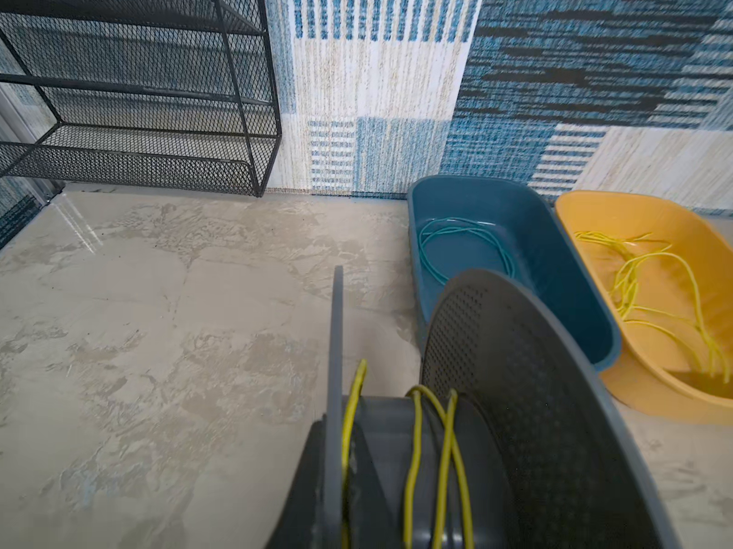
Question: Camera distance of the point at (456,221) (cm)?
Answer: 43.8 cm.

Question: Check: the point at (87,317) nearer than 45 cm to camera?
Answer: Yes.

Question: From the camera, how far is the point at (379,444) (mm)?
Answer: 116 mm.

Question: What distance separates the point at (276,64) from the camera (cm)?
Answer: 37.3 cm.

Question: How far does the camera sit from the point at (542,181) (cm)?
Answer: 49.7 cm.

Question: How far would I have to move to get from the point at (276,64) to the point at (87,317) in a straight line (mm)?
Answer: 355 mm.

